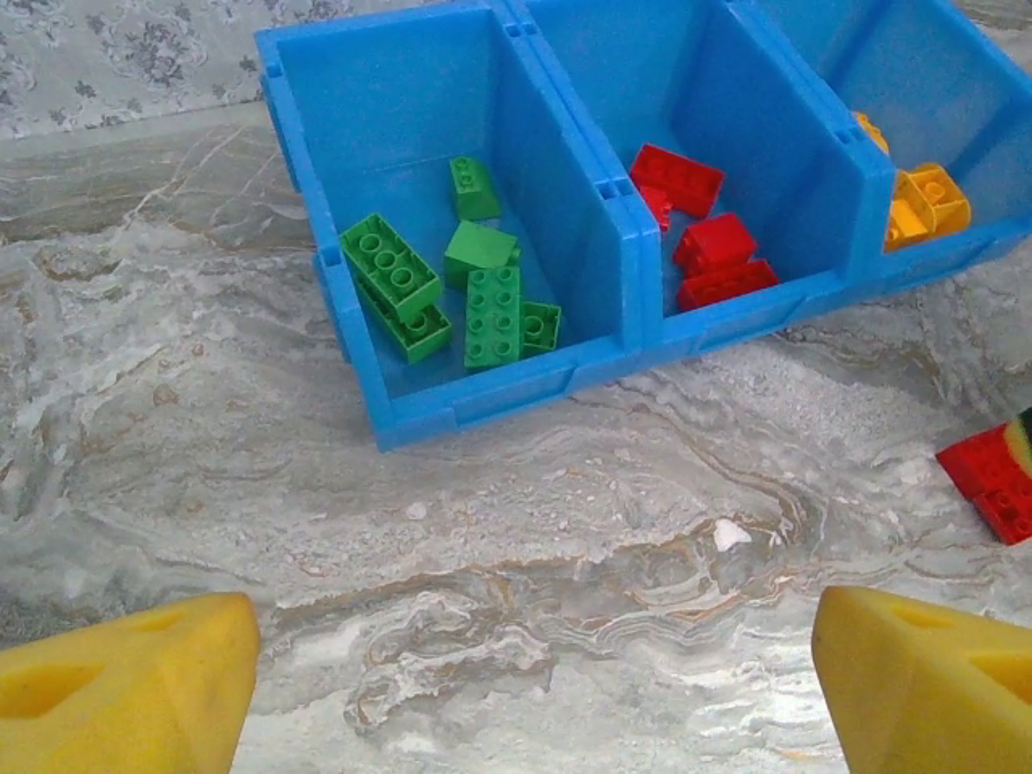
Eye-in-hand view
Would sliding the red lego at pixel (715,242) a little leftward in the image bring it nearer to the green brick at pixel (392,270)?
yes

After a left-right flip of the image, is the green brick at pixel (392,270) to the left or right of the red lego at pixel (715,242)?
right

